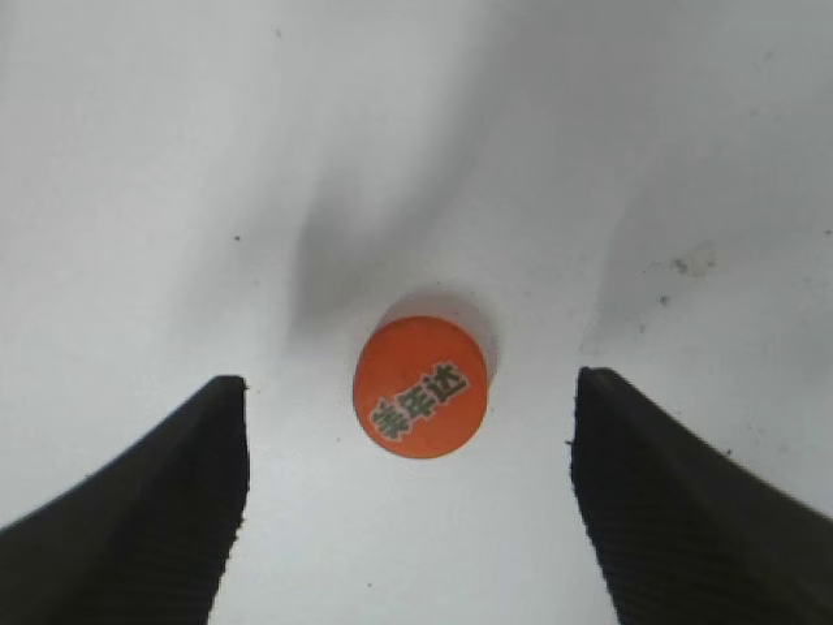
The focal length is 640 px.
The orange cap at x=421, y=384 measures 2.7 cm across.
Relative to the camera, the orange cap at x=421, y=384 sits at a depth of 12.6 cm.
